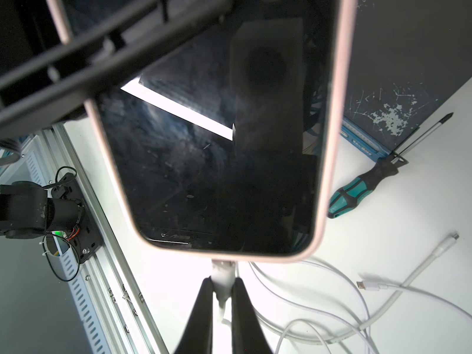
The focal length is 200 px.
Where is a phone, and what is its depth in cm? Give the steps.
Pixel: (219, 129)
Edge pixels: (98, 107), (338, 135)
Size in pixels = sqrt((338 - 98)**2 + (135 - 107)**2) = 242 px
Real size ~ 7.5 cm
Distance = focal length * real size / size in pixels = 200 * 7.5 / 242 = 6.2 cm
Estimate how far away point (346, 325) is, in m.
0.266
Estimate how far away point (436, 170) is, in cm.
26.5
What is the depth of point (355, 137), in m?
0.285
